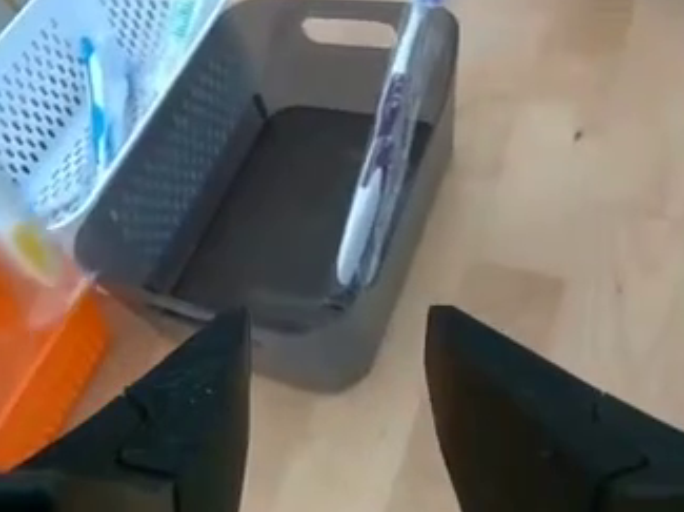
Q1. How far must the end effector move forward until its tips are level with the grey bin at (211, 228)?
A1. Around 27.9 centimeters forward.

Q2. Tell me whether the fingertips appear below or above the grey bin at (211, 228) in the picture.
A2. In the picture, the fingertips are below the grey bin at (211, 228).

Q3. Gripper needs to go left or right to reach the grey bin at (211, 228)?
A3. Left, as far as I can tell.

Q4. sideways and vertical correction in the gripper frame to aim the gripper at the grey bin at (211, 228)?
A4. Go 4.6 centimeters left and 9.2 centimeters down.

